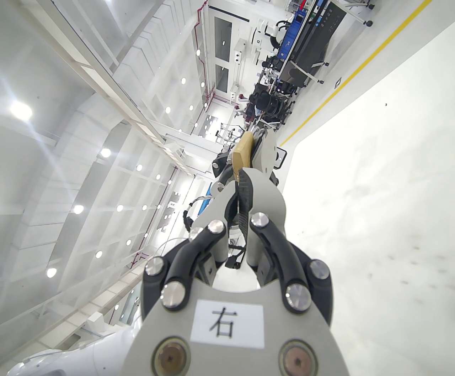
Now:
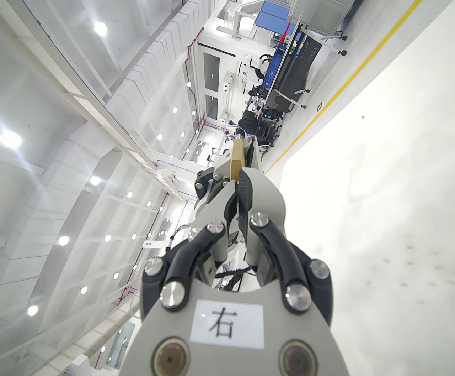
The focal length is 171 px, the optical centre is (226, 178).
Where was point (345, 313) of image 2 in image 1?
[343, 299]
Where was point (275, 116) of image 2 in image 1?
[289, 91]
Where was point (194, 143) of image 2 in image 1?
[203, 117]
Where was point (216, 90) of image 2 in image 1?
[227, 60]
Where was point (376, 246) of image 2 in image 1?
[381, 241]
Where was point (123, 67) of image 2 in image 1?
[130, 33]
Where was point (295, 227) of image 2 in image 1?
[302, 212]
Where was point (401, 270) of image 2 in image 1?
[403, 268]
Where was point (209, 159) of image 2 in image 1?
[217, 135]
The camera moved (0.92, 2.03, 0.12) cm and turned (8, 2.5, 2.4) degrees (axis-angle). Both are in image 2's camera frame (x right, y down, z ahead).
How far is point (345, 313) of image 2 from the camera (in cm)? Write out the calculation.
Same point in image 1: (343, 299)
Lens distortion: too large to triangulate
Estimated depth: about 24.4 cm
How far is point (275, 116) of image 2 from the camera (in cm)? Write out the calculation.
Same point in image 1: (289, 91)
Lens distortion: small
With the camera's turn undone = (289, 91) rotated by (-8, -2.5, -2.4) degrees = (274, 118)
Disparity in y = 118 - 116 = 2 px, too small to triangulate
Estimated depth: about 508.6 cm
